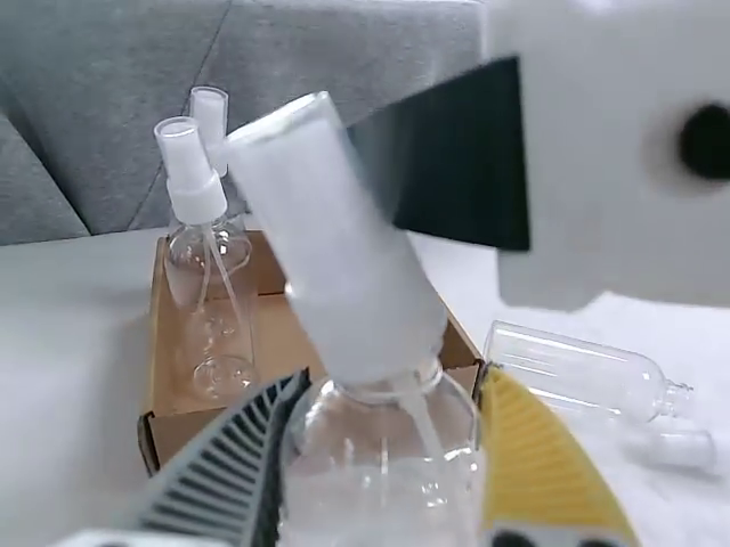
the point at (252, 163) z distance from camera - 4.4 inches
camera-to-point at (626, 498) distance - 9.1 inches
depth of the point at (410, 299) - 4.8 inches
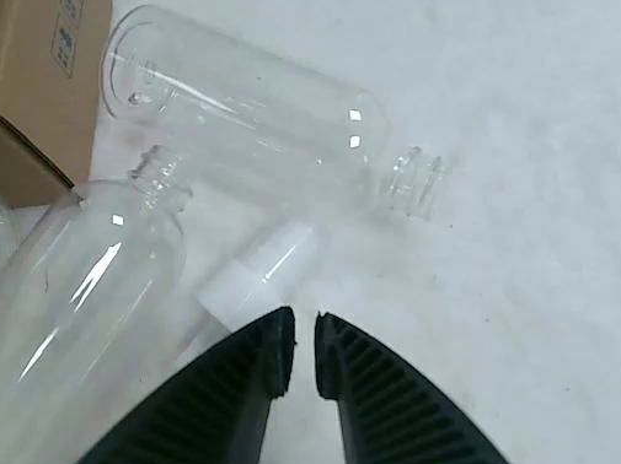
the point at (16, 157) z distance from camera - 6.9 inches
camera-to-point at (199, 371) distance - 4.3 inches
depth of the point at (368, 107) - 8.2 inches
